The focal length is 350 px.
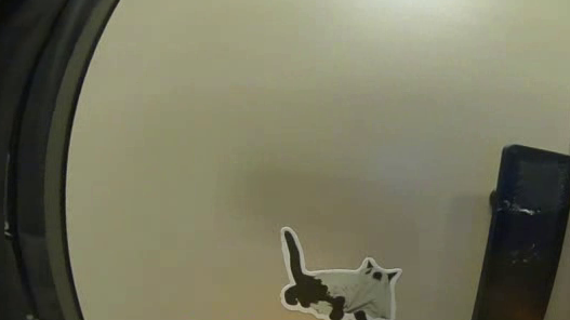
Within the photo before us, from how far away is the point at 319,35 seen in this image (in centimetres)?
14.2

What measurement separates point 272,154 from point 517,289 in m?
0.11

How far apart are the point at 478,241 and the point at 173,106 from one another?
0.15 m

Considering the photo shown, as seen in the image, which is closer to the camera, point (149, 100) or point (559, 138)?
point (559, 138)

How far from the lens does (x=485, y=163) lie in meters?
0.13

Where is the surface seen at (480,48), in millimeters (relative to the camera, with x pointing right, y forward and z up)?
(80, 127, 59)

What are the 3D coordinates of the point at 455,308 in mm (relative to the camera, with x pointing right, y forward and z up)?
(71, 126, -76)

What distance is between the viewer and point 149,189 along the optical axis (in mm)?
157

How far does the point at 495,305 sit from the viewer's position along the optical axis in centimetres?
9.1

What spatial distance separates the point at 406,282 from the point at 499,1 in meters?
0.15

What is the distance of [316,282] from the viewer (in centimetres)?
14.0

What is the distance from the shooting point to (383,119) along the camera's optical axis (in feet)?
0.44

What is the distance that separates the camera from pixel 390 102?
13.5 cm

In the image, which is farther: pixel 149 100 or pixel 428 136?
pixel 149 100

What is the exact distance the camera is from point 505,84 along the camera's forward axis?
0.12 m

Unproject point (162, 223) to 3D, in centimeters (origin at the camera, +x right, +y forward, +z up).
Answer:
(-6.0, 15.6, -3.0)

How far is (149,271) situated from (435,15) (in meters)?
0.19

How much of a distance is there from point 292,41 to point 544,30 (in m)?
0.12

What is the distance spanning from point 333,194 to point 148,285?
111 mm

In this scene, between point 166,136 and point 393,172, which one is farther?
point 166,136

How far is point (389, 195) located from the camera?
134mm
